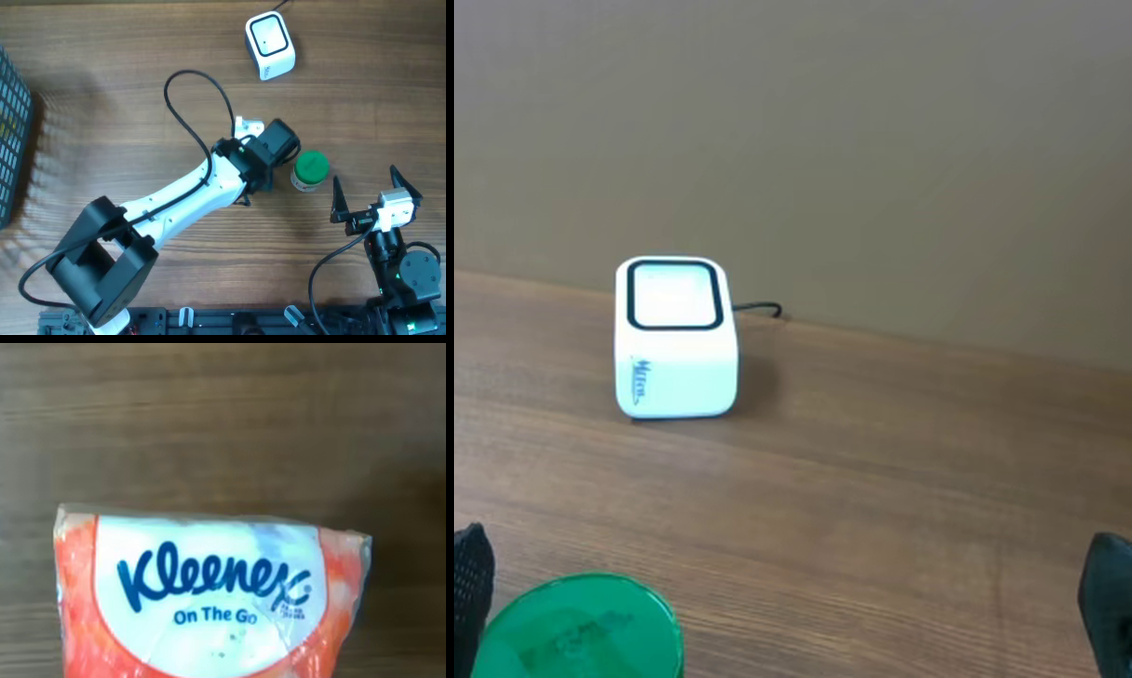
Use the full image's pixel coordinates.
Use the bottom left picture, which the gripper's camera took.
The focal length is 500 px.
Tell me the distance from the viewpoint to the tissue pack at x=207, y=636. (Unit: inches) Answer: approx. 2.8 in
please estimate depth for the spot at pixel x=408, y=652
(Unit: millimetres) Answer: approx. 157 mm
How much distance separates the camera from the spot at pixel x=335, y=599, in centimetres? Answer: approx. 7.4 cm
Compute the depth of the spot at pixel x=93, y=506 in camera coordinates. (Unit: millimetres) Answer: approx. 149 mm
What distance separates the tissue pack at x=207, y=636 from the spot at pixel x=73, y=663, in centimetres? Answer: approx. 2.1 cm
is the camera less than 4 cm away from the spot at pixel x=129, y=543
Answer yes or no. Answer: no
